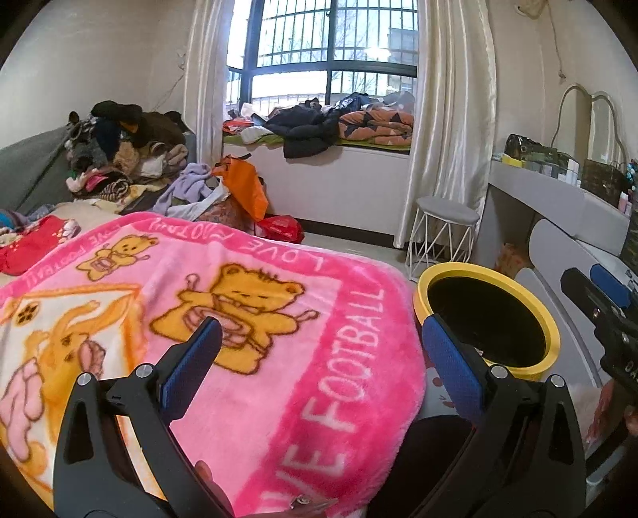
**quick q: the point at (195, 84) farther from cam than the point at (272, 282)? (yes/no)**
Yes.

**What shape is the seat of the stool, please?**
Round

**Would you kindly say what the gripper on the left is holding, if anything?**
Nothing, its jaws look empty

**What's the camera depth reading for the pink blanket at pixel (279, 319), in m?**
0.31m.

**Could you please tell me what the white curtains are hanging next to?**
The white curtains are hanging next to the window.

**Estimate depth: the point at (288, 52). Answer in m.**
1.87m.

